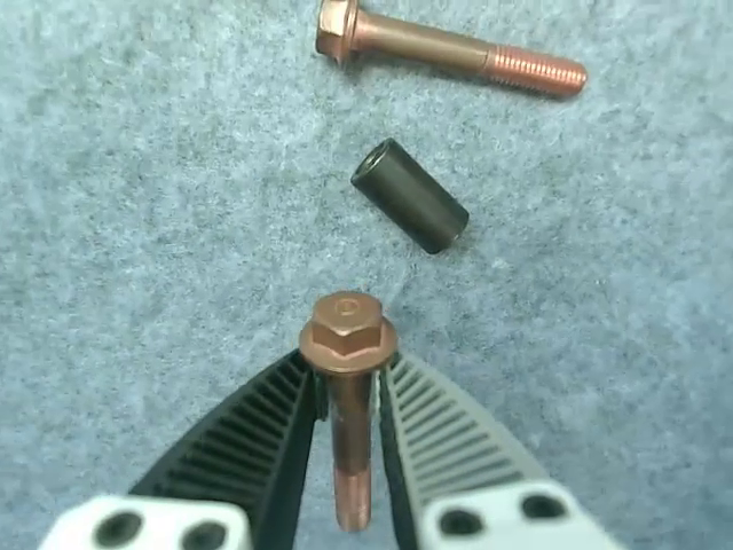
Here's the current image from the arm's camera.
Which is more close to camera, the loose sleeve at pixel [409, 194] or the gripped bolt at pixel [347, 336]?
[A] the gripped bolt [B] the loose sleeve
[A] the gripped bolt
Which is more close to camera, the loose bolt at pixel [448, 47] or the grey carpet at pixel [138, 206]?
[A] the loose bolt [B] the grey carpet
[A] the loose bolt
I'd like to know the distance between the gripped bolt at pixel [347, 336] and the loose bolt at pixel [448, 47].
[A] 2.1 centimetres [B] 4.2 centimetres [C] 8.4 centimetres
[C] 8.4 centimetres
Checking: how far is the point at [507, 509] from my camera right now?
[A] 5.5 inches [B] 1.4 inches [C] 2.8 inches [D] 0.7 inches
[C] 2.8 inches
